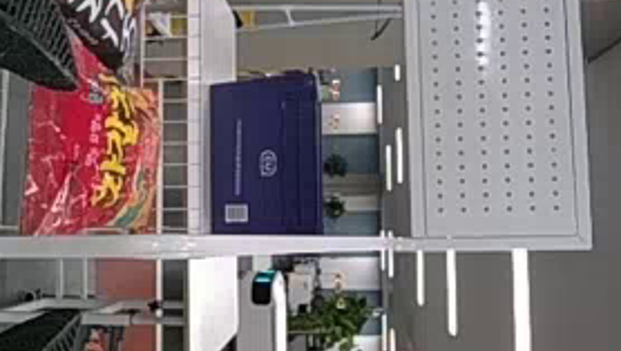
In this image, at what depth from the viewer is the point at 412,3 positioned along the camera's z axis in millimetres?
669

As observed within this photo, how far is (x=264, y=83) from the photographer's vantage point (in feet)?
4.771

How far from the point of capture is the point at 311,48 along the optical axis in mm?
2743

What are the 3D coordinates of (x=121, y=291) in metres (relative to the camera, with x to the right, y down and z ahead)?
(-0.965, 0.592, 2.371)

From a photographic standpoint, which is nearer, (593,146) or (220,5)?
(220,5)

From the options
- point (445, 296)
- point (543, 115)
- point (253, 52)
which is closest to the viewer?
point (543, 115)

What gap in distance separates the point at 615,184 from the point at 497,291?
2.304 metres

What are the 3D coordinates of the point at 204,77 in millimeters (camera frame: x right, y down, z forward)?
(-320, -293, 1440)

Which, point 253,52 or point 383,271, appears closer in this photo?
point 253,52

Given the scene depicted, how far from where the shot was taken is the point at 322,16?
241.6cm

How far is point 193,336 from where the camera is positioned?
132.5 cm

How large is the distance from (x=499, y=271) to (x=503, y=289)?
20.0 centimetres

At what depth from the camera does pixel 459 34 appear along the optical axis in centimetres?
66.4

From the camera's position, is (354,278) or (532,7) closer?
(532,7)

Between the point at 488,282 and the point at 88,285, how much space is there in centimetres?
415.3

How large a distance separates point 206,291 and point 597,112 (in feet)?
8.576

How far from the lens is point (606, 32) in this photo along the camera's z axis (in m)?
2.636

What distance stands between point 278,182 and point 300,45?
1.497 m

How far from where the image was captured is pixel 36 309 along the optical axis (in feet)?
5.425

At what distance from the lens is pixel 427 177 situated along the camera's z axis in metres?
0.631

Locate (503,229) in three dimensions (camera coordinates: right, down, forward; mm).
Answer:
(238, 67, 623)

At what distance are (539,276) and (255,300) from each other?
2.168 metres

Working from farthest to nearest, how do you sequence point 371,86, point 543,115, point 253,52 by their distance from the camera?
point 371,86 → point 253,52 → point 543,115
